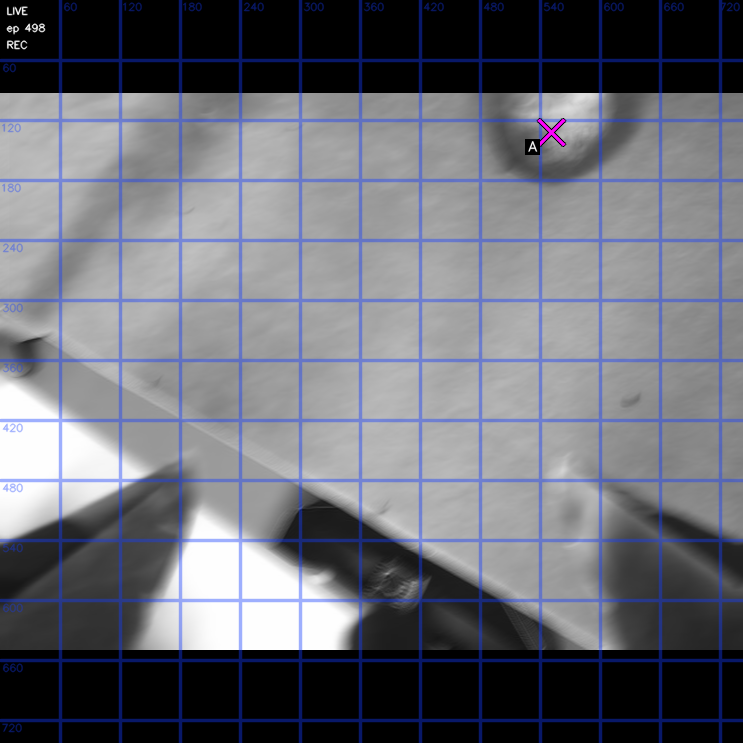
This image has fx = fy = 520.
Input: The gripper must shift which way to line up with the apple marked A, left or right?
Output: Right.
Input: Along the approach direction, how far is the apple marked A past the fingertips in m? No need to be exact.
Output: About 0.22 metres.
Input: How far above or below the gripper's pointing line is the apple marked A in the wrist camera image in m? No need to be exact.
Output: Up 0.09 metres.
